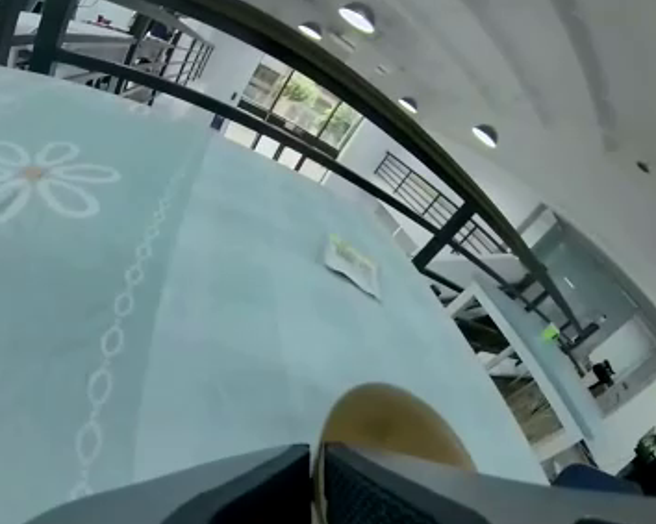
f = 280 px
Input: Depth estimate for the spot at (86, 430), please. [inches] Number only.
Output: 3.2
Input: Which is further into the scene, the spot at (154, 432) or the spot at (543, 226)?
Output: spot at (543, 226)
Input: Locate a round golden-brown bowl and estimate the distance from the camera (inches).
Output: (391, 421), 5.0 inches
